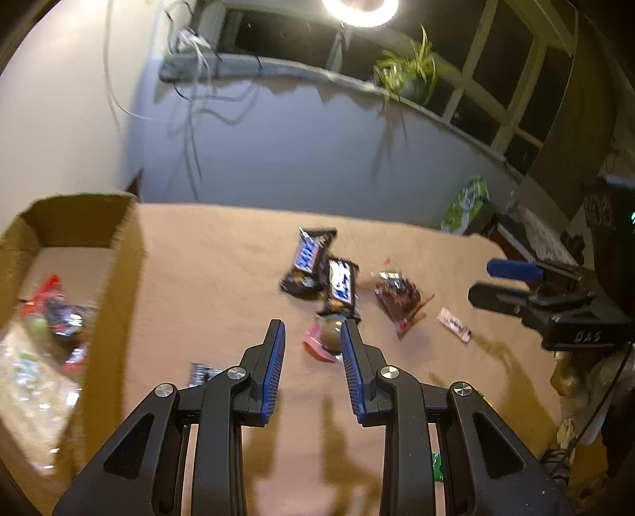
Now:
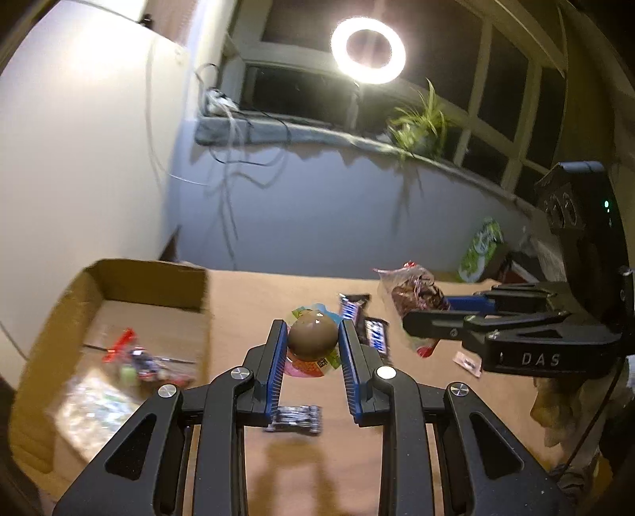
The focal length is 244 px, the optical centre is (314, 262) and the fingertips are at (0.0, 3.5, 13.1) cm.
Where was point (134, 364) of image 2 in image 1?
[48, 314]
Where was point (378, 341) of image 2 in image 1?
[343, 287]
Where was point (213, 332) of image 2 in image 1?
[144, 273]
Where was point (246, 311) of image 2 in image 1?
[190, 249]
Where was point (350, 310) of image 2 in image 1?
[310, 248]
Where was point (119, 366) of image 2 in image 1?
[33, 318]
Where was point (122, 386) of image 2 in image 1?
[33, 341]
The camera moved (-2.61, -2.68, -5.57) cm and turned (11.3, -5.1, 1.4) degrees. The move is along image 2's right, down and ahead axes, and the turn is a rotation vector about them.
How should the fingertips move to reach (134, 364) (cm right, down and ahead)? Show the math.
In image 1: (48, 314)
Lens distortion: too large to triangulate
Depth by eye ~ 15.1 cm
Right of the camera ~ -15.2 cm
Down from the camera ~ 8.6 cm
From the fingertips = (right, down, depth) - fingertips = (-15.2, 8.6, 15.1) - (0.0, 3.5, 13.1) = (-15.2, 5.1, 2.0) cm
Between the fingers? no
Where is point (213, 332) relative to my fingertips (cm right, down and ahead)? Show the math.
In image 1: (144, 273)
Lens distortion: too large to triangulate
Depth by eye ~ 24.8 cm
Right of the camera ~ -11.2 cm
Down from the camera ~ 7.9 cm
From the fingertips = (right, down, depth) - fingertips = (-11.2, 7.9, 24.8) - (0.0, 3.5, 13.1) = (-11.2, 4.4, 11.7) cm
Between the fingers? no
